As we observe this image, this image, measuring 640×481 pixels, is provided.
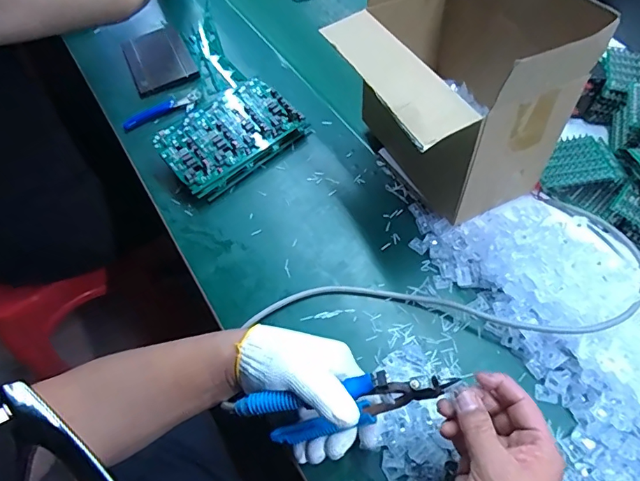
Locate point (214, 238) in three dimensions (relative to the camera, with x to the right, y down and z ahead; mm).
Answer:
(-135, -2, 594)

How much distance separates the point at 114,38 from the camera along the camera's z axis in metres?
0.737

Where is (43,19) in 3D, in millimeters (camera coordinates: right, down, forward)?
(-383, -306, 646)

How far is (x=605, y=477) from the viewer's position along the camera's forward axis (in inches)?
16.65

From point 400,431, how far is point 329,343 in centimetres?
11.0

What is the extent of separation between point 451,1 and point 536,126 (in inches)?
8.76

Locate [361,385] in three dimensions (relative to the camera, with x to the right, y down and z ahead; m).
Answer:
(0.035, 0.121, 0.388)

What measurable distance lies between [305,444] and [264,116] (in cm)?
43.0

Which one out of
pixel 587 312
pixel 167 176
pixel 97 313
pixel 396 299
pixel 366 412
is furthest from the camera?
pixel 97 313

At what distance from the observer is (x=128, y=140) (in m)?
0.681

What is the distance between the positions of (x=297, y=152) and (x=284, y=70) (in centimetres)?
16.0

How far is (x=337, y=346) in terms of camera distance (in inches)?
17.10

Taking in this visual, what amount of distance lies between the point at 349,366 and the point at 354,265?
165mm

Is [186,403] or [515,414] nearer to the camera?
[515,414]

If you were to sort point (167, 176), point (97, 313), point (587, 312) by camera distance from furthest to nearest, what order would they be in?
point (97, 313), point (167, 176), point (587, 312)

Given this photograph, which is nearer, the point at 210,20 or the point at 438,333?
the point at 438,333

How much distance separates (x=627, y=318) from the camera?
1.502 ft

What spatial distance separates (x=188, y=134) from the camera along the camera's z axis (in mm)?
623

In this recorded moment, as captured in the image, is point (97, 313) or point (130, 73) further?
point (97, 313)

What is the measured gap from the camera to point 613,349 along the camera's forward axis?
0.451m

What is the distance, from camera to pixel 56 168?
2.522 ft

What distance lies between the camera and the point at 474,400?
38.1 centimetres

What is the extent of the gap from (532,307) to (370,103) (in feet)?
1.136
